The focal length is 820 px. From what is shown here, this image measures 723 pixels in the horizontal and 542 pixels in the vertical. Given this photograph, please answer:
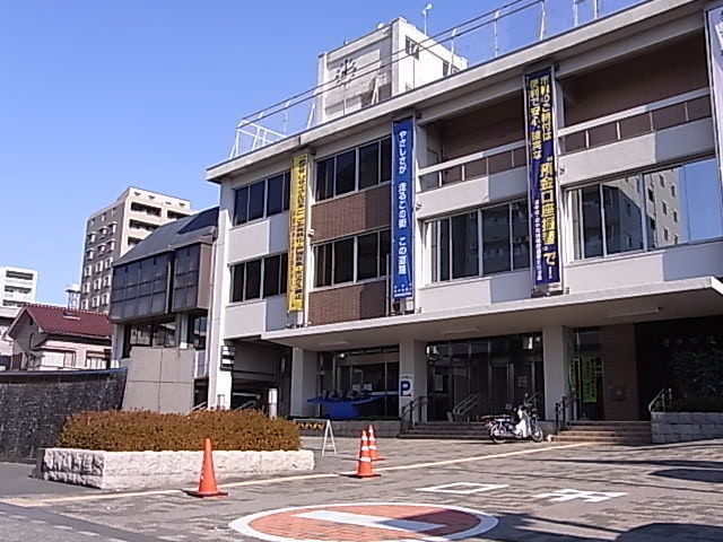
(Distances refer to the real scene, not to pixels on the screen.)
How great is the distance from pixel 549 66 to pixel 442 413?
12.0m

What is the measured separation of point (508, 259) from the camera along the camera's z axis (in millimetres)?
24000

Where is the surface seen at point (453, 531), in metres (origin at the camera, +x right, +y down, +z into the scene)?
(0.93, 2.62, 8.27)

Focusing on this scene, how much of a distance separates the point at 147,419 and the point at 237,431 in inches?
67.7

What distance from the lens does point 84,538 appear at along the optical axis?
773 centimetres

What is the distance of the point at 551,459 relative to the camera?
1670 centimetres

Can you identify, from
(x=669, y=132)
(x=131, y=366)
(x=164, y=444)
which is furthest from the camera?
(x=669, y=132)

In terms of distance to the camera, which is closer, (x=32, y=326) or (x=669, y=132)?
(x=669, y=132)

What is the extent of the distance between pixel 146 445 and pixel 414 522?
19.3ft

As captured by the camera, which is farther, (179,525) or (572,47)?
(572,47)

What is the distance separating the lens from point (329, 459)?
18.0m

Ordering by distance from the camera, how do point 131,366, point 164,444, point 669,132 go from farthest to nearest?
point 669,132, point 131,366, point 164,444

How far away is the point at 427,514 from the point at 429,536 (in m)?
1.41

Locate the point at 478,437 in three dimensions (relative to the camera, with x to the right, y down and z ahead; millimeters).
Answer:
(3409, 4859, 23969)

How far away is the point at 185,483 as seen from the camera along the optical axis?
13.1m

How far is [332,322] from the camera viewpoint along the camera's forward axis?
28344mm

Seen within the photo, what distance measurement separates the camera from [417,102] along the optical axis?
87.1 feet

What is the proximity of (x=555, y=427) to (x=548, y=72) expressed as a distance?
397 inches

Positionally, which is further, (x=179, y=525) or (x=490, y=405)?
(x=490, y=405)

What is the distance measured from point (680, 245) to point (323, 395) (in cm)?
1520

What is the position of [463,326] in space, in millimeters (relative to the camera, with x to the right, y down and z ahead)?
(3173, 1736, 25516)

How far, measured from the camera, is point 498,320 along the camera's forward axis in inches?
958

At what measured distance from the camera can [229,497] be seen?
37.0 ft
